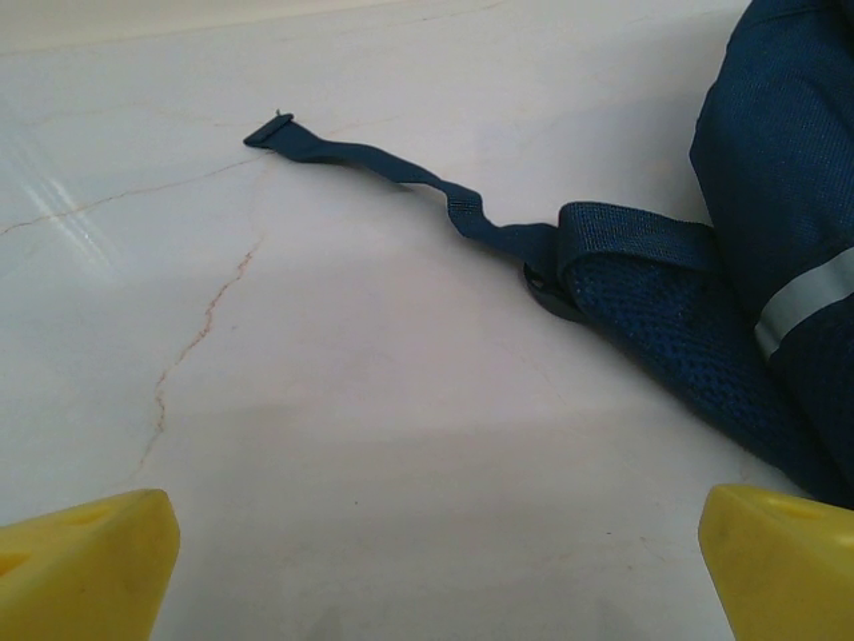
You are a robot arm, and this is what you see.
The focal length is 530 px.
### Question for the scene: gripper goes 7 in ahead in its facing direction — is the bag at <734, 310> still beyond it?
No.

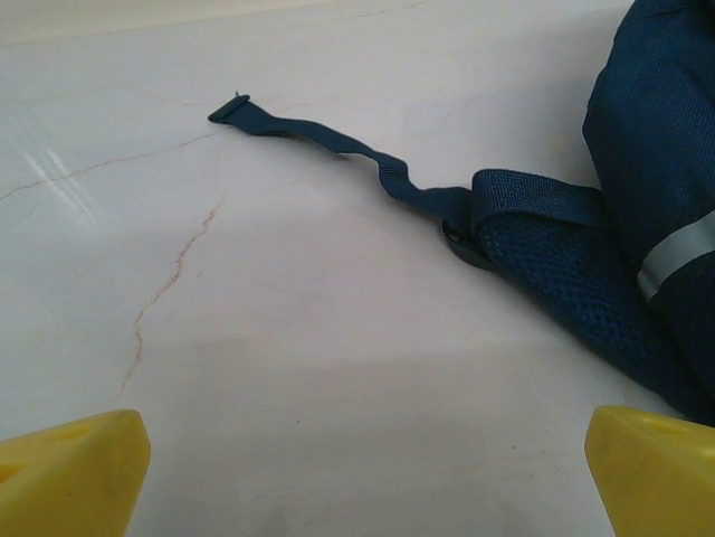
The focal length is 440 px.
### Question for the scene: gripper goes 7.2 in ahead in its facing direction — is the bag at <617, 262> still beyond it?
No.

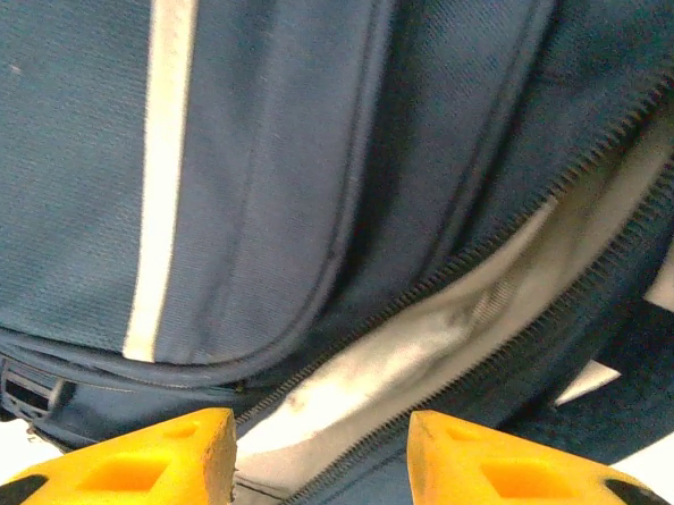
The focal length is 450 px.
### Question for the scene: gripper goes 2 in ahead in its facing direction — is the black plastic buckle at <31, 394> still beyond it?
Yes.

